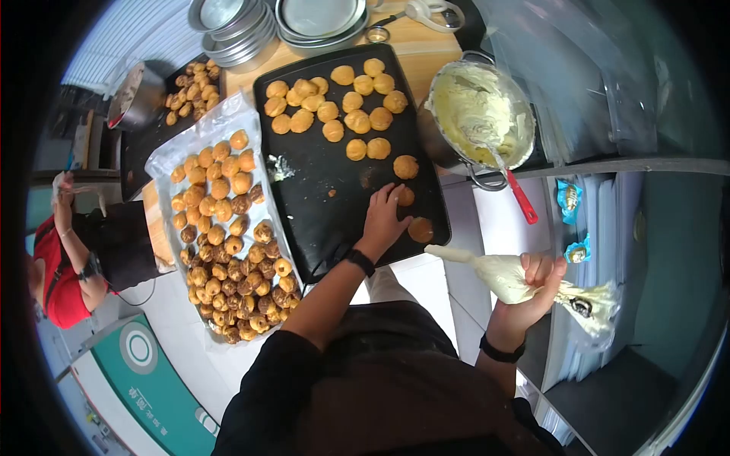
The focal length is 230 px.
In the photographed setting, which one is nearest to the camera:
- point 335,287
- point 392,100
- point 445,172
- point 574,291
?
point 574,291

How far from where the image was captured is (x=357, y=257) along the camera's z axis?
44.4 centimetres

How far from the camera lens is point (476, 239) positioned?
2.641ft

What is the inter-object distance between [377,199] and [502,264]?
12.27 inches

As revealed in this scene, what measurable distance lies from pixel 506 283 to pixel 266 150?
62.1 cm

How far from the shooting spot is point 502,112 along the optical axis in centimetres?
43.7

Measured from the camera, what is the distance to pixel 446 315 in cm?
270.4

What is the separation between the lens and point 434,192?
579 mm

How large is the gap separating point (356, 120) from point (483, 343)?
0.537 metres

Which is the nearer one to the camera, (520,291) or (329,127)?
(520,291)

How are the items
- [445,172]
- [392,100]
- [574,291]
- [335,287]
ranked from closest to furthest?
[574,291]
[335,287]
[392,100]
[445,172]

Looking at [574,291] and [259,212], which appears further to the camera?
[259,212]

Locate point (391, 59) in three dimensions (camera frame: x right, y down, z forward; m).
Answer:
(0.022, -0.510, 0.519)

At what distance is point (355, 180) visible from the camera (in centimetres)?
57.5

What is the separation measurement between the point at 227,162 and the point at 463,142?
60.2 centimetres

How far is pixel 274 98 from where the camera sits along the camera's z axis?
0.484 meters

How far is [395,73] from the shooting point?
52.7 cm

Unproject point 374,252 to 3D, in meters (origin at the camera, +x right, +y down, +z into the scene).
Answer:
(-0.019, 0.026, 0.464)

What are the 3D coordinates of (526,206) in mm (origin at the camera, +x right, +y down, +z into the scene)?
(227, -51, 320)

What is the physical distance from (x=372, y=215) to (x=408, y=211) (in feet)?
0.527

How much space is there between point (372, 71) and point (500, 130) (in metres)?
0.356

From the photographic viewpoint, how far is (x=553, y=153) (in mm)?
322

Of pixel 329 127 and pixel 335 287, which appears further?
pixel 329 127
